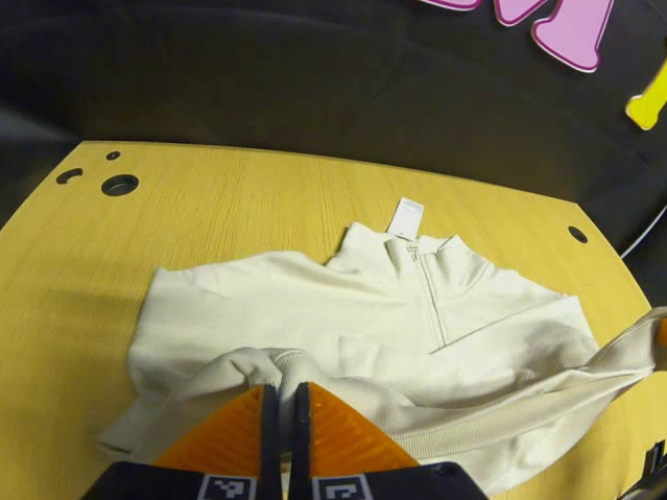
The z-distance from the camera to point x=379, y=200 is 481 millimeters.
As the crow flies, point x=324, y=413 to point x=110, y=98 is 503 millimeters.
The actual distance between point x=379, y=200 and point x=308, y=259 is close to 188 millimeters.
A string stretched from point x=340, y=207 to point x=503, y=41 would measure 345 millimeters.
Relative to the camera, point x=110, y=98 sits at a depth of 352 millimeters.
